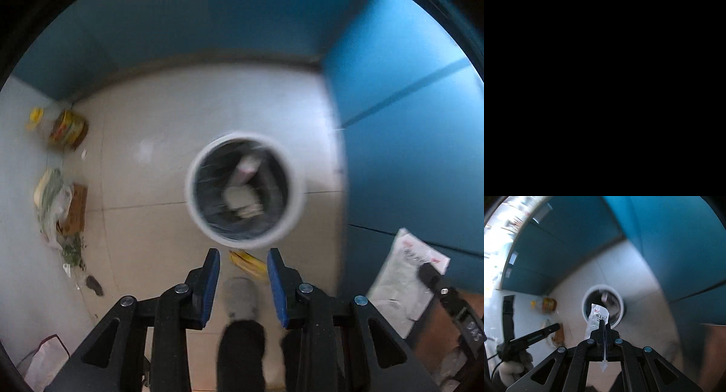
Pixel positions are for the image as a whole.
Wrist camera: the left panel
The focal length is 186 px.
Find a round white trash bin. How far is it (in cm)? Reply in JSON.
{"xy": [298, 193], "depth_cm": 39.1}
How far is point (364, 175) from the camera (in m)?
0.46
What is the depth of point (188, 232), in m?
0.63
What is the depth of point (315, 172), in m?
0.67
